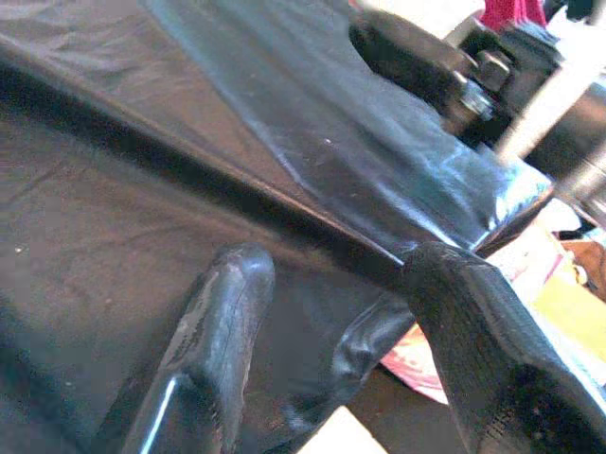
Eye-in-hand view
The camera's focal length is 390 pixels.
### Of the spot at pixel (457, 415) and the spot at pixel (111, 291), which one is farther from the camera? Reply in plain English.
My answer is the spot at pixel (111, 291).

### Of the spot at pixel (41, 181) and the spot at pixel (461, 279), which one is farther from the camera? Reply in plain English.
My answer is the spot at pixel (41, 181).

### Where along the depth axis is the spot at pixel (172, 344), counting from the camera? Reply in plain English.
Close to 63 mm.

